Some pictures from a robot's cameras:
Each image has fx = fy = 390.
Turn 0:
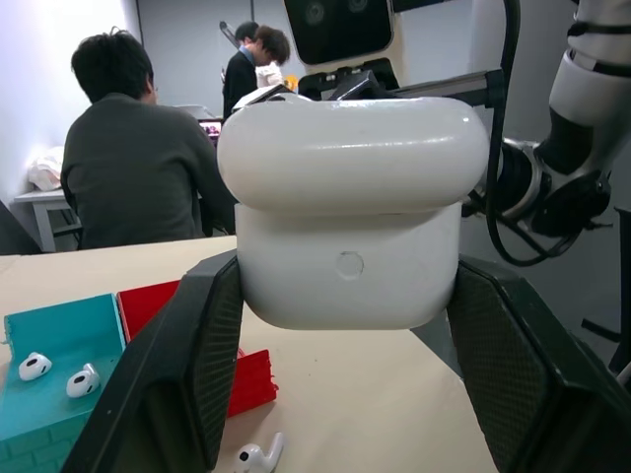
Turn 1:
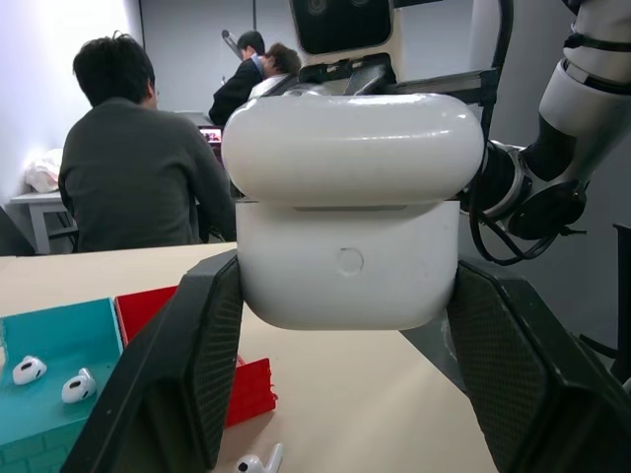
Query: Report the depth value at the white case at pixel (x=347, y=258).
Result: Looks like 83 millimeters.
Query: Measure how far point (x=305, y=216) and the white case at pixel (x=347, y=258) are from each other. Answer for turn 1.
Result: Somewhere around 13 millimeters.
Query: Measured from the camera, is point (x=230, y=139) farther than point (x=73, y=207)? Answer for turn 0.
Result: No.
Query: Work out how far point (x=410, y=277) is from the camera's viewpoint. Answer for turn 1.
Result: Point (x=410, y=277) sits about 83 millimeters away.
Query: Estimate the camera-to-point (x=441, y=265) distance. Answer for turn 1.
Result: I'd say 84 millimeters.
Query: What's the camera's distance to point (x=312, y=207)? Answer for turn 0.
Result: Approximately 76 millimeters.
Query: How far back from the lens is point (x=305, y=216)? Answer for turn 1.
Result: I'd say 81 millimeters.
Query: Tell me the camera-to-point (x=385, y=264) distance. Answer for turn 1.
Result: The camera is 83 millimeters from point (x=385, y=264).
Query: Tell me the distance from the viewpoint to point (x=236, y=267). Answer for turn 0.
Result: Its depth is about 90 millimeters.
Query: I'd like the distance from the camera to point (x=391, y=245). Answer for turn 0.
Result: It's 82 millimeters away.
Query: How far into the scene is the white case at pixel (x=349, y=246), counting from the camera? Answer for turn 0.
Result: It's 83 millimeters away.
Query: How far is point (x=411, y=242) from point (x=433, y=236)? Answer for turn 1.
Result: ~5 millimeters
